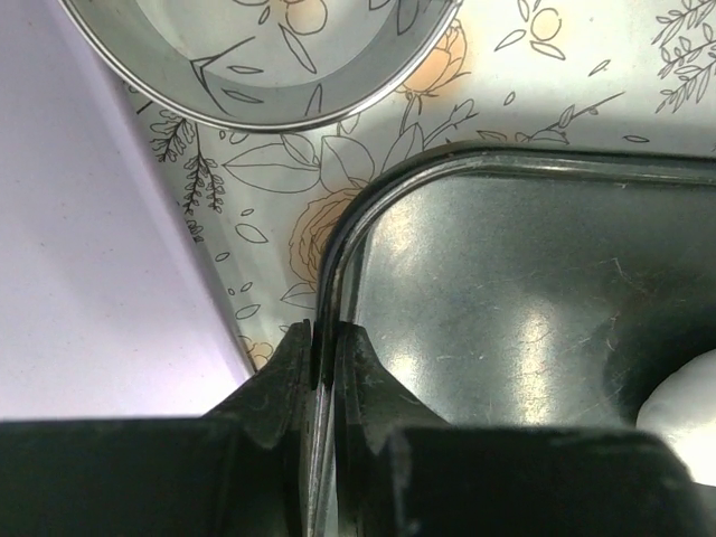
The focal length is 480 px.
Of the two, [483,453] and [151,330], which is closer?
[483,453]

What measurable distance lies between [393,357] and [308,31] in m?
0.11

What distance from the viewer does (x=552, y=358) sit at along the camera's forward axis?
0.610 ft

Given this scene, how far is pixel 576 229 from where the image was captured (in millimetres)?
158

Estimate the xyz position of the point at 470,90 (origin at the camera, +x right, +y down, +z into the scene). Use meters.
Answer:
(0.029, -0.047, 0.128)

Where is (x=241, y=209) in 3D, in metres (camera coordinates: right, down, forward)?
(-0.033, -0.016, 0.134)

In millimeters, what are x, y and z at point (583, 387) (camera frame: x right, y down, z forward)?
(90, 48, 195)

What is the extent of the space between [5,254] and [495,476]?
14.3cm

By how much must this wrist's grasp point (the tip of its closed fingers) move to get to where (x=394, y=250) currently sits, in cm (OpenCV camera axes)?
(2.0, -2.6, 0.3)

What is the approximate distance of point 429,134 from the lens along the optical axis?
0.13m

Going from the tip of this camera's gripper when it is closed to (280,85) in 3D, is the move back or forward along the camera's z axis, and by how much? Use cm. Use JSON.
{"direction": "back", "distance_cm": 3.0}

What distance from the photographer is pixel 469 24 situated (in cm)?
11.9

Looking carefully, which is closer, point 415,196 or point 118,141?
point 118,141

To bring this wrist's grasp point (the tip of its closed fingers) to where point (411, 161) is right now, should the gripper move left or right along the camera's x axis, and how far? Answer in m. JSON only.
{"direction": "right", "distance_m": 0.024}

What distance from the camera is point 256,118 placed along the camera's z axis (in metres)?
0.12

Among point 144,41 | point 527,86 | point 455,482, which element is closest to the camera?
point 455,482

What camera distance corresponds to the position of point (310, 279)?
150mm

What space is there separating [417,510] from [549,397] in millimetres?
187

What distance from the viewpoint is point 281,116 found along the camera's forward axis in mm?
122

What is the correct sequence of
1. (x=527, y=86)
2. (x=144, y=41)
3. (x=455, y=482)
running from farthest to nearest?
(x=527, y=86), (x=144, y=41), (x=455, y=482)

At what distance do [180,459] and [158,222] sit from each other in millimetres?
112

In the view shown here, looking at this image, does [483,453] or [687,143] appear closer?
[483,453]

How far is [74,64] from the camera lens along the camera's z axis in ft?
0.35

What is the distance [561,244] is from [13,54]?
0.16m

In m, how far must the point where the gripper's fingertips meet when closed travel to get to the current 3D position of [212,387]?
0.05

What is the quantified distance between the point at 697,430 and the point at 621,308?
6.1 cm

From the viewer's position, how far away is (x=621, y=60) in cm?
13.1
